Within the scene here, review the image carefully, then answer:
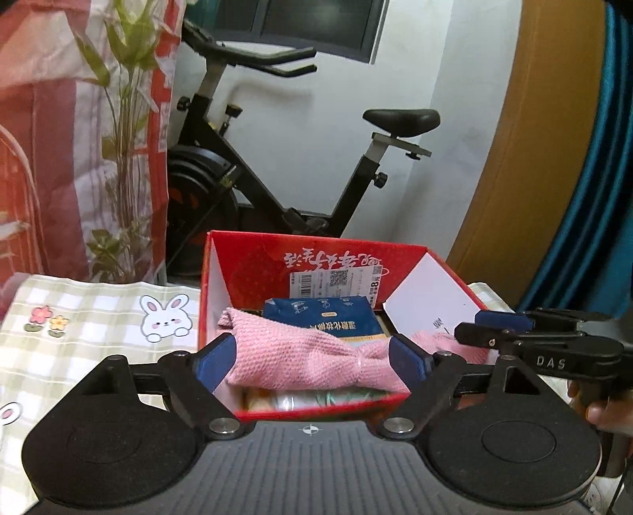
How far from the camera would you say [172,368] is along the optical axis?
86 mm

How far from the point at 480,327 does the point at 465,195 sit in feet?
2.310

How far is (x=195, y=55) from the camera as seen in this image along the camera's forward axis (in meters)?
0.841

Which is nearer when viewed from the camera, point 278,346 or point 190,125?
point 278,346

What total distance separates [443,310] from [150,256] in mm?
819

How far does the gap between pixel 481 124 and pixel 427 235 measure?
1.442 ft

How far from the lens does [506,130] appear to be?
544 millimetres

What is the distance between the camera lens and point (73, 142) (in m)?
0.379

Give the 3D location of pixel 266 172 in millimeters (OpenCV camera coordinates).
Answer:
(-193, -402, 1204)

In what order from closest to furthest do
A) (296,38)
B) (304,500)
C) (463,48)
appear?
1. (304,500)
2. (463,48)
3. (296,38)

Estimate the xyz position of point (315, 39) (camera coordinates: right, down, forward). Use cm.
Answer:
(1.5, -99.5, 100.9)

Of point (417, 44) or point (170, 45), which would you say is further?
point (417, 44)

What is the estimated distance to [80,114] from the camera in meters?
0.368

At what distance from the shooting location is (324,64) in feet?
3.196

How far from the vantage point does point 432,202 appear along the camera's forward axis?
999 millimetres

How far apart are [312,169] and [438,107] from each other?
594mm

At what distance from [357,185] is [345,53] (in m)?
0.624

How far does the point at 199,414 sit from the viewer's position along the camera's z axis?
0.206 feet

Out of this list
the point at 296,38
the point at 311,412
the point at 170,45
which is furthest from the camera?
the point at 296,38

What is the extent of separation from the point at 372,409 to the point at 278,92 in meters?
1.182

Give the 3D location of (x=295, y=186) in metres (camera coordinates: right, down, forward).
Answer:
(-0.069, -0.347, 1.239)

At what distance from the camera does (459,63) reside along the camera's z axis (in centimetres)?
79.7

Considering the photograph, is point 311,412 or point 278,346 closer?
point 311,412
